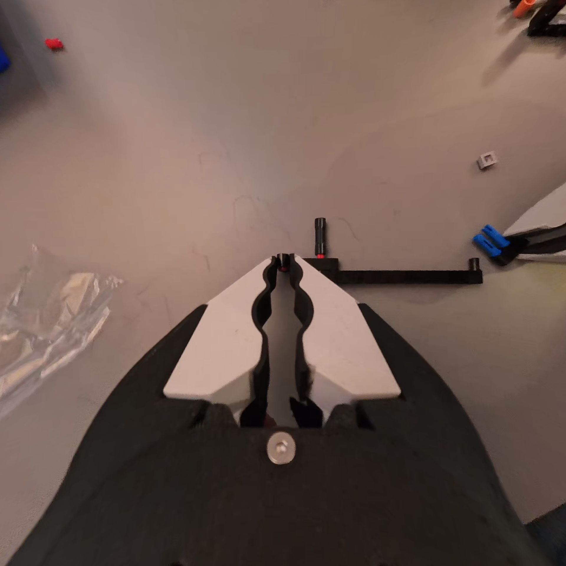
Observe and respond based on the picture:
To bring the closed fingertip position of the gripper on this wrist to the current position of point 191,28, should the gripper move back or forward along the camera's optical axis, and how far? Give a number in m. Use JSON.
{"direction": "forward", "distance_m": 0.025}

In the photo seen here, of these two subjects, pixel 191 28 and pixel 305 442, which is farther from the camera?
pixel 191 28

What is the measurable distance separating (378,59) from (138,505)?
250 millimetres

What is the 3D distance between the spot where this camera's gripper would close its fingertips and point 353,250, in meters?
0.048

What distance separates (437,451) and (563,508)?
8.53 inches

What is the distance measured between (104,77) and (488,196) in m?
0.287

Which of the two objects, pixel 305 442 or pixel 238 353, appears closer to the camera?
pixel 305 442

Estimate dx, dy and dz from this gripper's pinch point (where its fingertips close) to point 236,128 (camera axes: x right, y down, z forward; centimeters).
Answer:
(-3.3, -9.5, 1.8)

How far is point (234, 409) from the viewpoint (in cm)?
7.0

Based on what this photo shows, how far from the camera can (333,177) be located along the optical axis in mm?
163

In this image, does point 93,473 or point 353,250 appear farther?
point 353,250

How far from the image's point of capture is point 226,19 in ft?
0.574

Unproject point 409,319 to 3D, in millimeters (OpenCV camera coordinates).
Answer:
(82, 24, 154)

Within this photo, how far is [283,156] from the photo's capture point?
0.166 meters

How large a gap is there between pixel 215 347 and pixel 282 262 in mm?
91

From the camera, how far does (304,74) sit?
0.169 metres

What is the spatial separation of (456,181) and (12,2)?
0.362m

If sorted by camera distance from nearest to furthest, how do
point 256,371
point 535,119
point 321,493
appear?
point 321,493, point 256,371, point 535,119

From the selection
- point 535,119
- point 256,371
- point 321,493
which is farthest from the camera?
point 535,119

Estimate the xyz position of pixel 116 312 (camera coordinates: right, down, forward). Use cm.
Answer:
(-11.6, 2.0, 16.5)

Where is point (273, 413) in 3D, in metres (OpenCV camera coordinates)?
(-0.006, 0.085, 0.154)

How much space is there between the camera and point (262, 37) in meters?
0.173

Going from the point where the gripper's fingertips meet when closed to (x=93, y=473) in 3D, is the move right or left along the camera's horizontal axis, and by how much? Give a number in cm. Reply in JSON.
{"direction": "left", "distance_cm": 3.9}

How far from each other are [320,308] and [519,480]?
17.6 cm

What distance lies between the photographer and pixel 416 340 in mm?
153

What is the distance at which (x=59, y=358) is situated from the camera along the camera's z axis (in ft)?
0.540

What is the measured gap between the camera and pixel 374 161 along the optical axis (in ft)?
0.532
